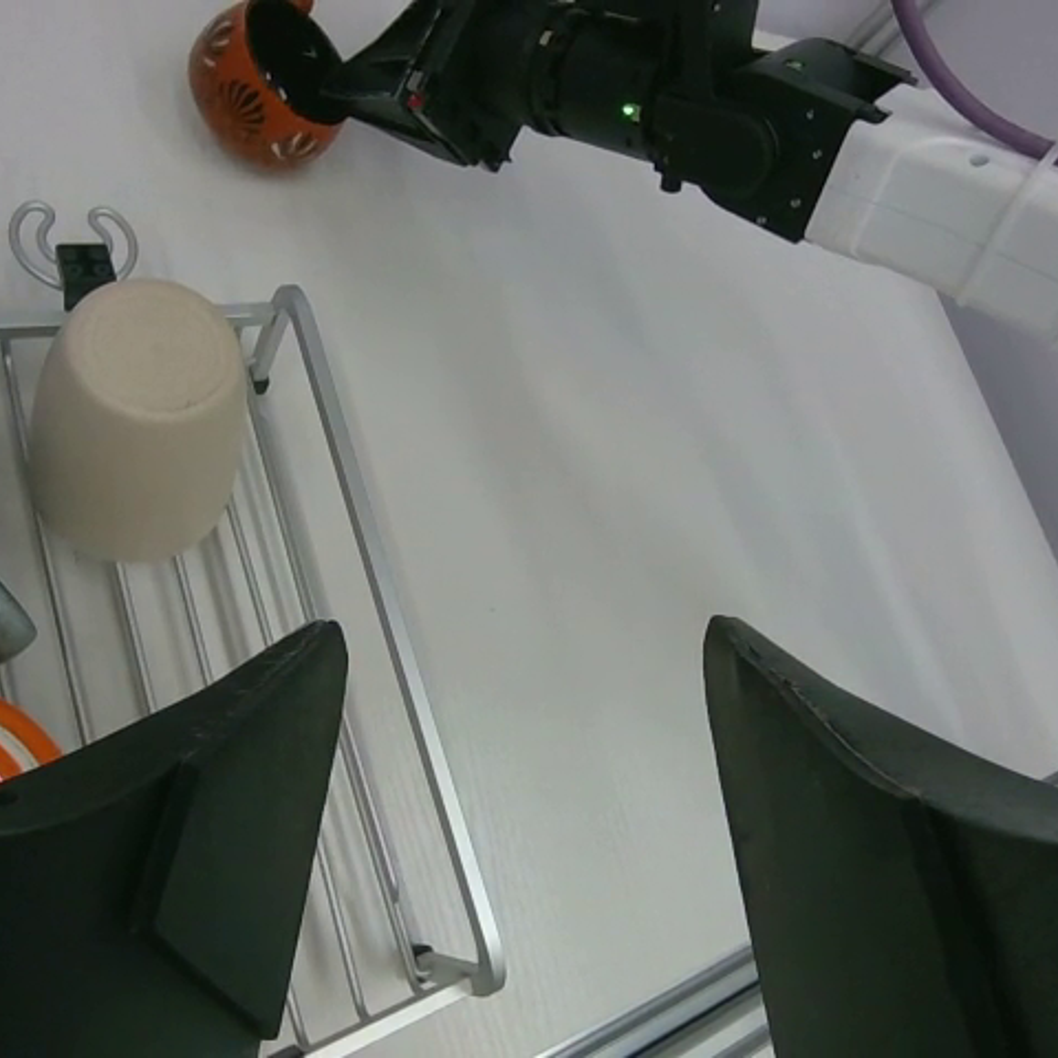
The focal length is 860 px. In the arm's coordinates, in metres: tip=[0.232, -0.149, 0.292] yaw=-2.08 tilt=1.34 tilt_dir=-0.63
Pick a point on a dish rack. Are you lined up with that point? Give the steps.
Dish rack: at (135, 638)
Going straight down, the gripper lands at: (231, 815)
Offset right in the image ≈ -0.053 m
Offset up in the image ≈ 0.071 m
Image right, in the arm's axes = (cos(yaw), sin(yaw)) = (cos(-2.08), sin(-2.08)) = (-0.487, -0.873)
Image up, in the arm's axes = (-sin(yaw), cos(yaw)) = (0.873, -0.487)
Move = offset right × image right + offset up × image up = -0.053 × (-0.487, -0.873) + 0.071 × (0.873, -0.487) = (0.088, 0.012) m
New position = tip + move = (0.232, -0.149) + (0.088, 0.012) = (0.320, -0.137) m
Length of the move = √(0.088² + 0.012²) = 0.089 m
Lined up (within 0.02 m)? 0.089 ≥ 0.02, so no
